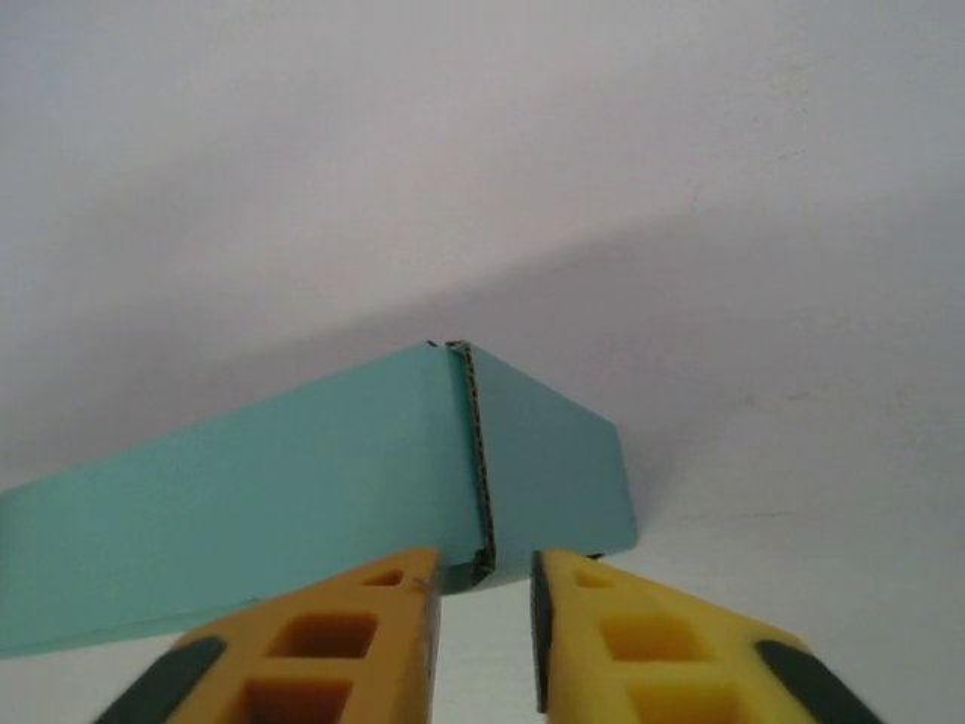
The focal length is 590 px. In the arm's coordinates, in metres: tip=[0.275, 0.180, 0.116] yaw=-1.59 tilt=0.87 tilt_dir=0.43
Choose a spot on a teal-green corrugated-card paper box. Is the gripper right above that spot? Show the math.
Teal-green corrugated-card paper box: pixel (433, 445)
Going straight down, the gripper lands at: (505, 583)
Error right in the image ≈ -0.012 m
Error up in the image ≈ 0.023 m
Image right, in the arm's axes = (cos(yaw), sin(yaw)) = (cos(-1.59), sin(-1.59)) = (-0.019, -1.000)
Image up, in the arm's axes = (-sin(yaw), cos(yaw)) = (1.000, -0.019)
Move = error right × image right + error up × image up = -0.012 × (-0.019, -1.000) + 0.023 × (1.000, -0.019) = (0.023, 0.012) m
New position = tip + move = (0.275, 0.180) + (0.023, 0.012) = (0.298, 0.192) m
Length of the move = √(0.023² + 0.012²) = 0.026 m
Lined up (within 0.02 m)? 0.026 ≥ 0.02, so no
